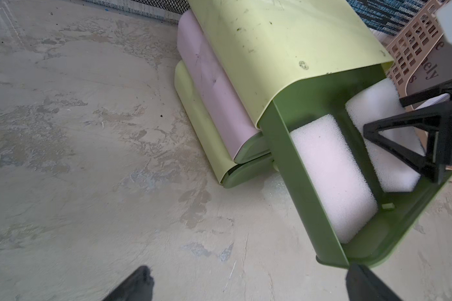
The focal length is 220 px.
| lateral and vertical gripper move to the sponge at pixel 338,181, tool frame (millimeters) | right by 85; down by 34 |
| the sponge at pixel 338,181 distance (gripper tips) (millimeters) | 152 |
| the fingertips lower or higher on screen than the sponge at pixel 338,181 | lower |
